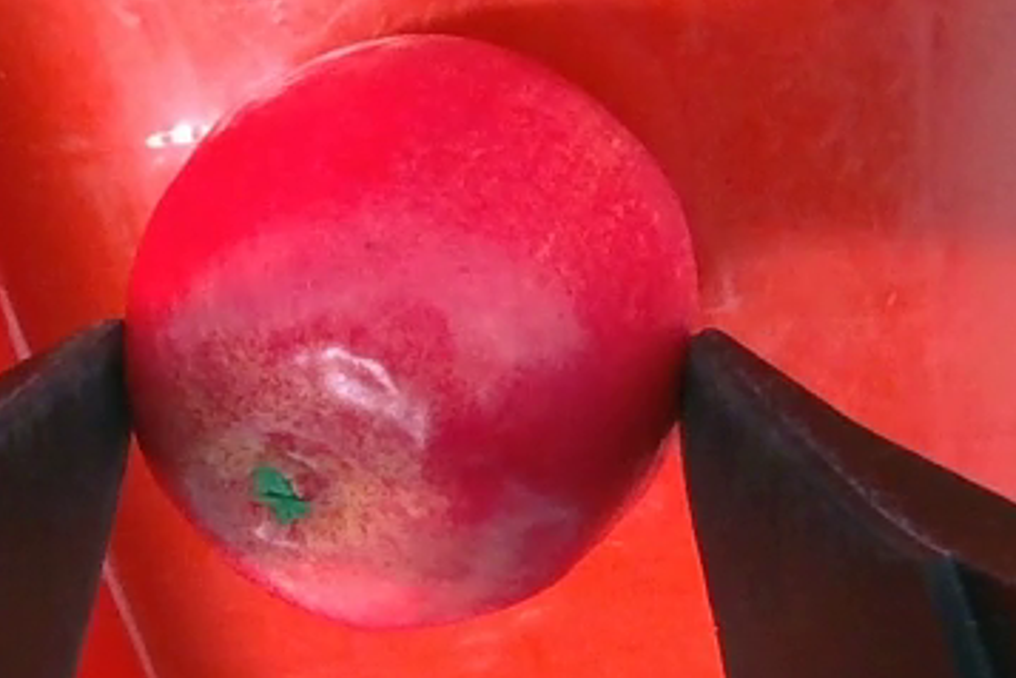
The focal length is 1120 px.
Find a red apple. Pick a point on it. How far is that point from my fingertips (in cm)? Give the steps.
Where the fingertips would meet: at (400, 356), depth ≈ 14.9 cm
Red apple: at (414, 291), depth ≈ 12.3 cm
Ahead = object depth - fingertip depth = 12.3 - 14.9 = -2.6 cm
Right of the fingertips ≈ 0.2 cm
Down from the fingertips ≈ -1.0 cm
Straight-line distance = sqrt(ahead^2 + right^2 + down^2) = sqrt((-2.6)^2 + 0.2^2 + (-1.0)^2) = 2.8 cm
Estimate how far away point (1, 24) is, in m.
0.190
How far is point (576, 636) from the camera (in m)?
0.222
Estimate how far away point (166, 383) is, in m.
0.133
